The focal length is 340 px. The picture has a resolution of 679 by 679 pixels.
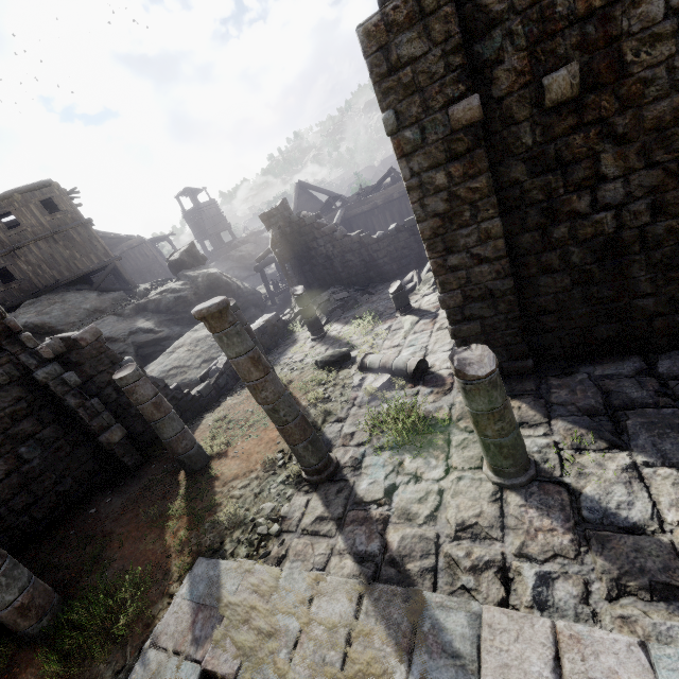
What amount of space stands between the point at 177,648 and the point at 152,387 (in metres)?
4.78

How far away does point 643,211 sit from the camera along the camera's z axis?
5.14m

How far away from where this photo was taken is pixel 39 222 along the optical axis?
72.1 feet

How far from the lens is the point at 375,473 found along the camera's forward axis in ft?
20.5

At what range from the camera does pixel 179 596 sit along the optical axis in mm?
5273

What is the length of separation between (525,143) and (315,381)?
7722 mm

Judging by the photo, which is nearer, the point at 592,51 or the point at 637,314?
the point at 592,51

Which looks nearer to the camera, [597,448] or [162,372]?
[597,448]

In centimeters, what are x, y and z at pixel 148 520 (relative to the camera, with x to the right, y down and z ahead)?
(-397, 375, 704)

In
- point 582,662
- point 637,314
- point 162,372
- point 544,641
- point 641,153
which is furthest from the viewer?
point 162,372

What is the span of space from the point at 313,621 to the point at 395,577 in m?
1.15

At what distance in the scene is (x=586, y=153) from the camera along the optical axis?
502 centimetres

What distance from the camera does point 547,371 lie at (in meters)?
6.73

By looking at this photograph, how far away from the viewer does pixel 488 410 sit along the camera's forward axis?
4.40 metres

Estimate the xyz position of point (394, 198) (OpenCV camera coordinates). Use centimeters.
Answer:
(342, -881, 2127)

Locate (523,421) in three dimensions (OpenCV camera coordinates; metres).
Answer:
(3.19, 1.43, 5.89)

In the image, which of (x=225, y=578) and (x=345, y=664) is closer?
(x=345, y=664)

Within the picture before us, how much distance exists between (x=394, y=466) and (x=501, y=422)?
2.40m

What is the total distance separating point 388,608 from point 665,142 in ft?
23.2

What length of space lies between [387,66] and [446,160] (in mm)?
1577

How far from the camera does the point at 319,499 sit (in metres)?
6.27

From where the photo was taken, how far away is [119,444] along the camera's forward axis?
8656mm

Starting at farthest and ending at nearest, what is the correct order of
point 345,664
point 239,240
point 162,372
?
point 239,240 → point 162,372 → point 345,664
